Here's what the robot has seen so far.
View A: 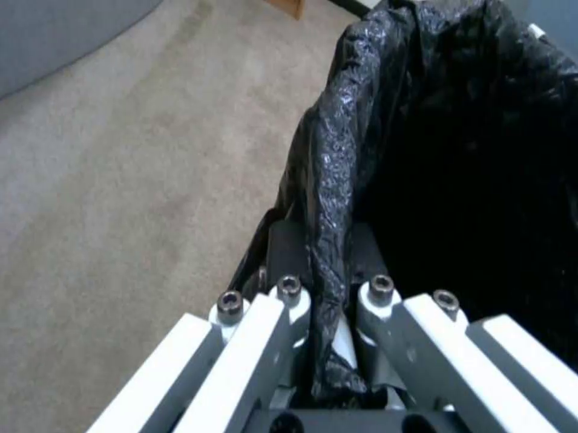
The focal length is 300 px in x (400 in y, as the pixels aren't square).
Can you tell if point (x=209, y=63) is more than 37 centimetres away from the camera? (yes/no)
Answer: yes
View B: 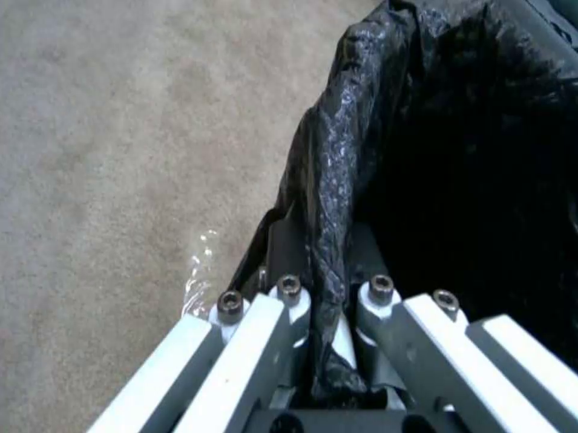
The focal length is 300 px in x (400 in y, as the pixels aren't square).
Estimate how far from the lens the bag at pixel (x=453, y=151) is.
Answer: 20.0 centimetres
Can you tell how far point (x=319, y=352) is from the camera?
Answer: 8.6 centimetres
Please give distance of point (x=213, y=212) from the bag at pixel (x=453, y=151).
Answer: 35.5 centimetres
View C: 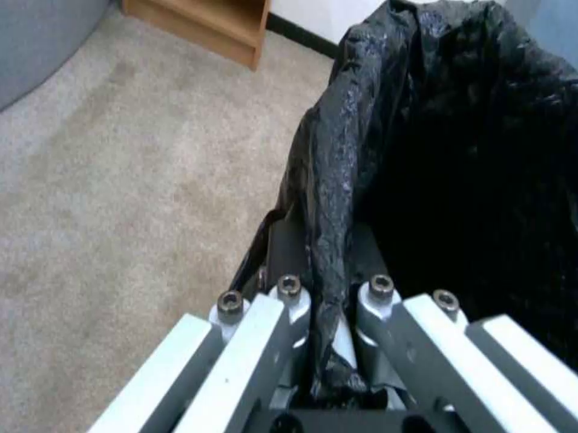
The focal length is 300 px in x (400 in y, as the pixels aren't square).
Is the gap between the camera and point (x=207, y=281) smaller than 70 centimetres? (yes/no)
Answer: yes
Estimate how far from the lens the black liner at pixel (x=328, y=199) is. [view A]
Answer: 9.6 centimetres
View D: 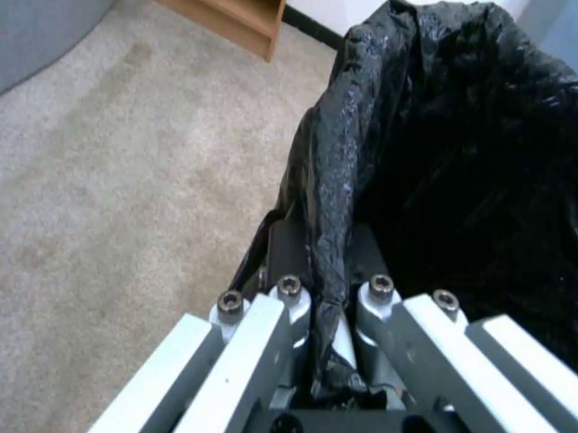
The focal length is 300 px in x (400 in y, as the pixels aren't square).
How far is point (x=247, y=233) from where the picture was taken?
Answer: 52.4 centimetres
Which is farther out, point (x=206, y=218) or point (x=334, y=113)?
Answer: point (x=206, y=218)
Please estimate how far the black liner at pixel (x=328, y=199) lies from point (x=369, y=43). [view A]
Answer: 6.2 centimetres
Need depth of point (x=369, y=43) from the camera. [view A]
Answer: 12.5 centimetres
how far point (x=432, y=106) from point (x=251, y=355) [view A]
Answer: 16.1 centimetres
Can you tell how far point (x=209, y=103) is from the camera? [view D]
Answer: 68.3 centimetres
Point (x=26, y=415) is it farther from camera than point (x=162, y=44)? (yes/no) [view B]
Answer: no
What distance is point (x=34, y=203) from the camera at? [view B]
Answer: 37.1 centimetres
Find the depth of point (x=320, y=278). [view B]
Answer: 9.3 centimetres
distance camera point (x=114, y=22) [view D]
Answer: 71.2 centimetres
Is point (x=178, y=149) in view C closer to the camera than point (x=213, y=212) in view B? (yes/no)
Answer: no
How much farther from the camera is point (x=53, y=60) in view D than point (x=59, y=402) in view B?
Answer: 26.4 centimetres
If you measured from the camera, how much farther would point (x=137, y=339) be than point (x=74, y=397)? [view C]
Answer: 5.5 centimetres
